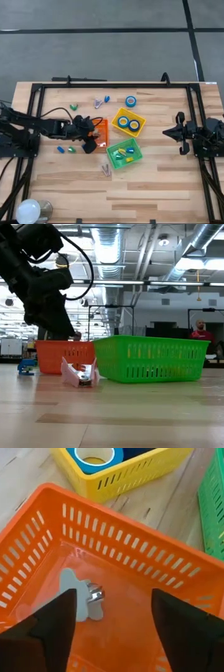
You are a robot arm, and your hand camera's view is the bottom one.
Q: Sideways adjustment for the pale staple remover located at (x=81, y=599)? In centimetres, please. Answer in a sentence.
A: The left/right displacement of the pale staple remover located at (x=81, y=599) relative to the tool tip is 2.0 centimetres to the left.
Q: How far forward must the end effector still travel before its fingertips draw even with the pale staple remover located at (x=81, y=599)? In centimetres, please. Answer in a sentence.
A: Counting only the direction the gripper points, the pale staple remover located at (x=81, y=599) is ahead of the jaw tips by 2.0 centimetres.
